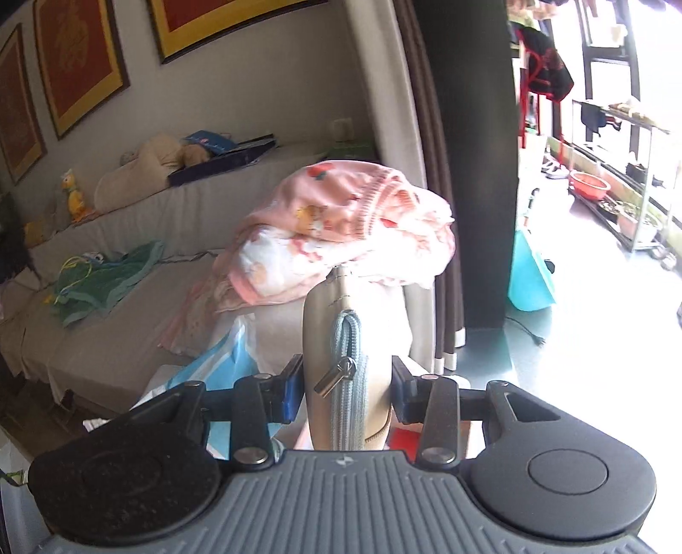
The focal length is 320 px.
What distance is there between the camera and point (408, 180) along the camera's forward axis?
25.98 inches

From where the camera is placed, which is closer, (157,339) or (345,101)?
(157,339)

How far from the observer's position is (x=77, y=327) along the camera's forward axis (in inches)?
36.11

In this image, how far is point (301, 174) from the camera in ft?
1.482

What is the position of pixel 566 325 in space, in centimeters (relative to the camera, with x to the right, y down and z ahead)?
(90.5, 15.5, 106.0)

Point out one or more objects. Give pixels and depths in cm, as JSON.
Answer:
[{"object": "green cloth", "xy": [107, 277], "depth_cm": 99.1}, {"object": "grey sofa", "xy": [128, 341], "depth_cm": 77.7}, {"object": "dark curtain", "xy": [438, 170], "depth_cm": 66.5}]

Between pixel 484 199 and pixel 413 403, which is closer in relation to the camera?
pixel 413 403

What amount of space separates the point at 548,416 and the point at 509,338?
1186 mm

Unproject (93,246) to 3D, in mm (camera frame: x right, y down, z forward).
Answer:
(-1266, -211, 1226)

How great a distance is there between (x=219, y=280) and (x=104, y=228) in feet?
3.769

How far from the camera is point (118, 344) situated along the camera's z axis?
77.9 cm

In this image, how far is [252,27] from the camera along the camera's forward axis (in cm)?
81.2

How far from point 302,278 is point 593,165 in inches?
109.50

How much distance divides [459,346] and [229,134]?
117.5cm

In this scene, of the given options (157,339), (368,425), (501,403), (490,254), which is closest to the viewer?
(501,403)

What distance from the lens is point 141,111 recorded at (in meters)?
1.019

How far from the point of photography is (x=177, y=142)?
3.339 feet

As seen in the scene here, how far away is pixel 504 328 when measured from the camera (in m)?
1.125
